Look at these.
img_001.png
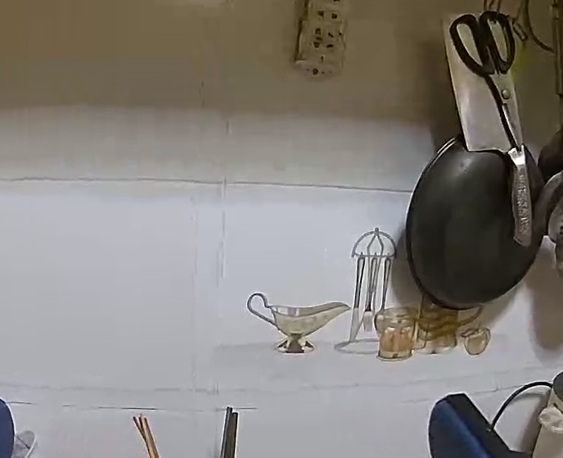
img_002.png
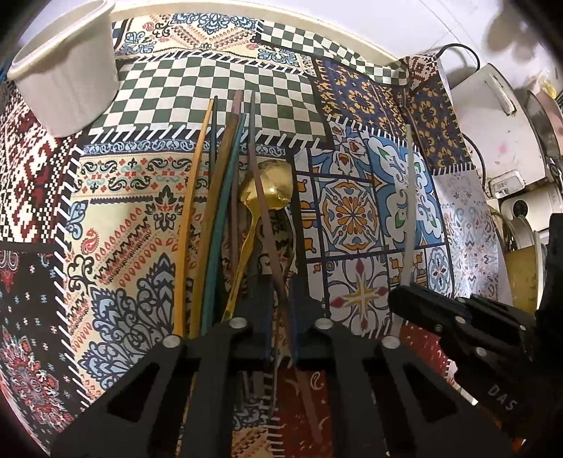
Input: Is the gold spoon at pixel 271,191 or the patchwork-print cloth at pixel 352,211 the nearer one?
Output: The gold spoon, it seems.
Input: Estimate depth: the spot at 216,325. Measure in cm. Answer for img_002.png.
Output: Depth: 7.7 cm.
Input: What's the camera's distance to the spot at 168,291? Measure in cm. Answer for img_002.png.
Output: 11.1 cm, roughly.
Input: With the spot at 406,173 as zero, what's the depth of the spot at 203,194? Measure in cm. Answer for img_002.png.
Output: That's about -8.5 cm.
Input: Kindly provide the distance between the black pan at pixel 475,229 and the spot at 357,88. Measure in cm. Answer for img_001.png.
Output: About 22.4 cm, straight-line.
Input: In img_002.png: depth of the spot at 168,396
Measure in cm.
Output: Maybe 4.2 cm.
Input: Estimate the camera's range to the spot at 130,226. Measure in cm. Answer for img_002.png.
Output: It's roughly 11.0 cm from the lens.
